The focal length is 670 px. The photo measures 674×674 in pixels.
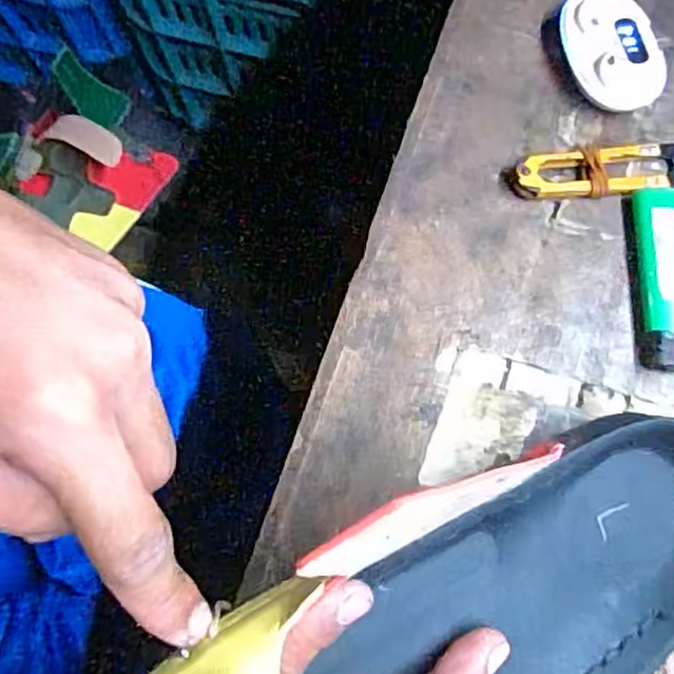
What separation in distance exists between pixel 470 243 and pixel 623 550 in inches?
5.39

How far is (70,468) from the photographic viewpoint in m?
0.167

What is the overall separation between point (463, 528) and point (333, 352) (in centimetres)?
9.4

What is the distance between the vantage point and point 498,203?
29.4 centimetres

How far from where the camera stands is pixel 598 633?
0.722 ft

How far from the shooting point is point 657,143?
29.6cm

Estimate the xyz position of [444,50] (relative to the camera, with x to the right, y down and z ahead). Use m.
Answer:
(0.053, -0.137, 0.319)

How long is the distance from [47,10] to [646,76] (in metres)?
0.685

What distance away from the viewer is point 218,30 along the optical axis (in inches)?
27.73

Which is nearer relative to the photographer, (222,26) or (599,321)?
(599,321)

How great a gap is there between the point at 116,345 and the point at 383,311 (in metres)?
0.131

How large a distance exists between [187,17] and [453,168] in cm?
51.4

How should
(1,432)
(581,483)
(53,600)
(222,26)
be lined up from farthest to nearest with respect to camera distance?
1. (222,26)
2. (53,600)
3. (581,483)
4. (1,432)

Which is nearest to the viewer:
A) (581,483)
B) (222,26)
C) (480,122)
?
(581,483)

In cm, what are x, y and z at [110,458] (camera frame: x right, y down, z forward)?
(-5.5, 3.0, 17.1)

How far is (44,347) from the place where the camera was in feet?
0.544

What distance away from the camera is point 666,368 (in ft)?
0.857

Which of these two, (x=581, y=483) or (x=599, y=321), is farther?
(x=599, y=321)

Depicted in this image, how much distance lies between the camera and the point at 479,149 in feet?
0.989

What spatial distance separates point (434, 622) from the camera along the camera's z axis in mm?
214

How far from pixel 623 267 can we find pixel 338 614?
7.37 inches

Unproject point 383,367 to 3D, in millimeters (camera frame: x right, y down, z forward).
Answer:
(20, 13, 277)

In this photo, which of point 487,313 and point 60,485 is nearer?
point 60,485
